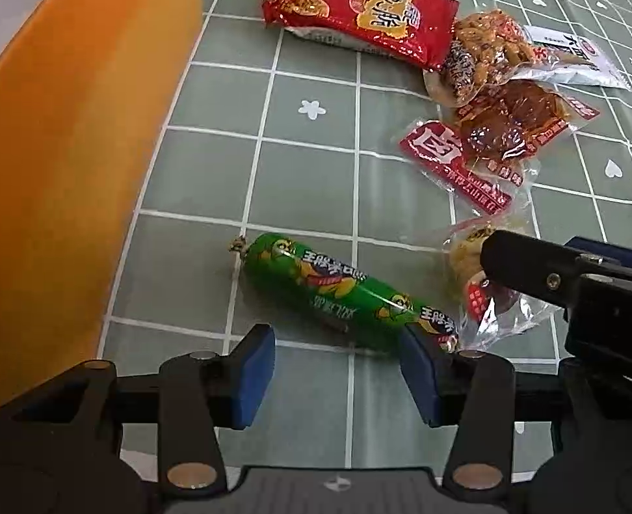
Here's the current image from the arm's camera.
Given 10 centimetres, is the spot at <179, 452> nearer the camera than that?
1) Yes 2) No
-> 1)
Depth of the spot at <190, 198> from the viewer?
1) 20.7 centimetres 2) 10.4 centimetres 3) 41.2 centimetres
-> 1)
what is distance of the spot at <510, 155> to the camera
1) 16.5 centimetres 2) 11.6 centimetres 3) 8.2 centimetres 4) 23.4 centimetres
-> 4)
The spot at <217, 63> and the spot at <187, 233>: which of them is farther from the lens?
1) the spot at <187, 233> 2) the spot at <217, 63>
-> 2)
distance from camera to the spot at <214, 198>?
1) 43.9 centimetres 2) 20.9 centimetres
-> 2)
